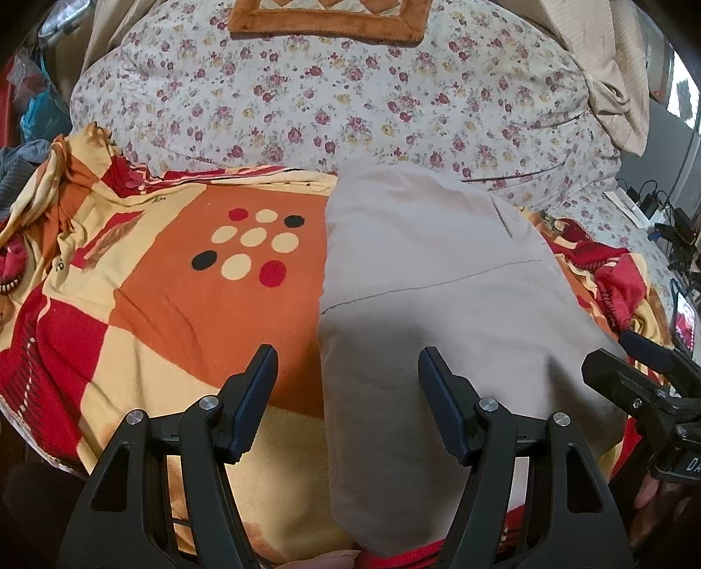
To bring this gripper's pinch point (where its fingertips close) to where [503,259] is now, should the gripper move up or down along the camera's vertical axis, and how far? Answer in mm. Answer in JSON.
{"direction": "up", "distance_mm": 57}

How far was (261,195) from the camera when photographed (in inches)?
15.10

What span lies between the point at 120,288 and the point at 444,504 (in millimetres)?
316

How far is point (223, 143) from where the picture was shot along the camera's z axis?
41.6 cm

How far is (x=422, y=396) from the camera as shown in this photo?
4.62 inches

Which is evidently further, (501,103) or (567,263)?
(501,103)

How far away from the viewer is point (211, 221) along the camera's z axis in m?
0.313

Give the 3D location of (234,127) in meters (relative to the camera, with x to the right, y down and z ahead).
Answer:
(-0.209, -0.298, 0.408)

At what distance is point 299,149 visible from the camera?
0.433 metres

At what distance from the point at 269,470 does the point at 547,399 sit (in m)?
0.176

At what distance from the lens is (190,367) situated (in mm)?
177

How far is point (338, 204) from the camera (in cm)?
24.1

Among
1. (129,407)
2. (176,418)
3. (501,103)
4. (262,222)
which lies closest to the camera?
(176,418)

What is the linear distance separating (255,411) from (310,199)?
1.170 feet

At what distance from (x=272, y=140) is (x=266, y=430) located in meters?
0.451

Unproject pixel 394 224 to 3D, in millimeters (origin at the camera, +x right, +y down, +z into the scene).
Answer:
(37, -51, 211)

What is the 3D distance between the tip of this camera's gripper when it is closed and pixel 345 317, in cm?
2.7

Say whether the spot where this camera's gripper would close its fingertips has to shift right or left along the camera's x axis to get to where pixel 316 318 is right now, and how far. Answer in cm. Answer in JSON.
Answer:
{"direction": "left", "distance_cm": 2.5}

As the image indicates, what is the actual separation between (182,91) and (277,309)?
0.548m

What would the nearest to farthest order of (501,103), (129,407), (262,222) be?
(129,407) → (262,222) → (501,103)

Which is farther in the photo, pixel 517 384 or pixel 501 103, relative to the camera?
pixel 501 103

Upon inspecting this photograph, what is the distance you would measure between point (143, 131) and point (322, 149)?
40.7cm

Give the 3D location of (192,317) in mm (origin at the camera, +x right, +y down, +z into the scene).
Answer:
(-132, 26, 203)

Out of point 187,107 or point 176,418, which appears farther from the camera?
point 187,107

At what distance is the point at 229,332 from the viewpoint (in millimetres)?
202

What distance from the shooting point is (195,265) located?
246 mm

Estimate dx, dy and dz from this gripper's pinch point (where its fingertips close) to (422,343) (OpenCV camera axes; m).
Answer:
(0.039, -0.006, 0.005)
